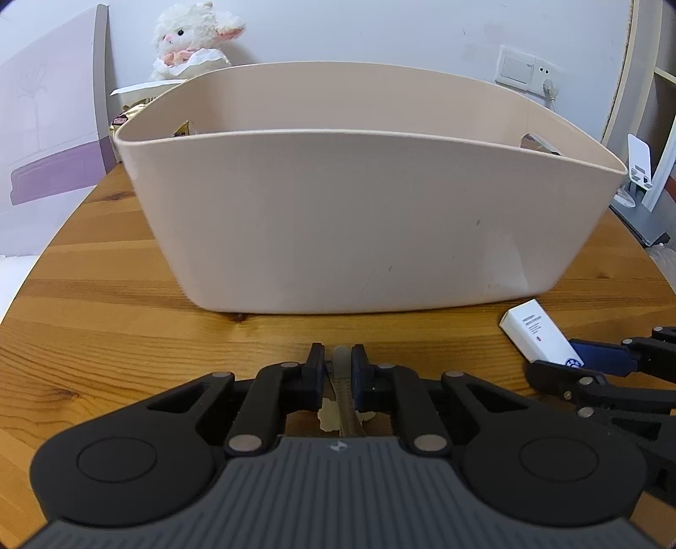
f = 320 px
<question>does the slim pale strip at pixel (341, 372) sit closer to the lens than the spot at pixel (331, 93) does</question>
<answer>yep</answer>
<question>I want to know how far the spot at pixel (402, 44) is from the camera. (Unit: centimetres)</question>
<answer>46.3 cm</answer>
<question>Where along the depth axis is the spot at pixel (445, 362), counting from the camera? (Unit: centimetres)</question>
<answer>17.0 cm</answer>
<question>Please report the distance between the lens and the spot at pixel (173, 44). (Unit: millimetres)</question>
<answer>338 mm</answer>
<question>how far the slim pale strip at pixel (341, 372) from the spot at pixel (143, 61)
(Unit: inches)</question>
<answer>26.4 in</answer>
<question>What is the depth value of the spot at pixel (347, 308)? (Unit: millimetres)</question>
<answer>176 mm</answer>
